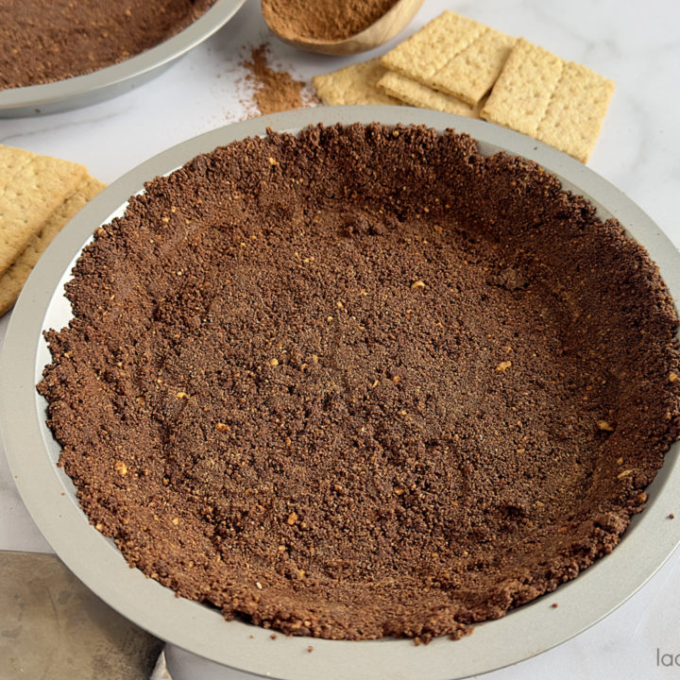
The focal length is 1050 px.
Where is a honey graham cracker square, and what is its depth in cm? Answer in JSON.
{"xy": [550, 100], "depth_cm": 53.5}
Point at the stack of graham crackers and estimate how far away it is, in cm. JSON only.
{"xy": [482, 82], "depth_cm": 53.9}
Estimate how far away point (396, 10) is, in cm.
54.5
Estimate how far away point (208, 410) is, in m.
0.45
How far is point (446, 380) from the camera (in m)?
0.46
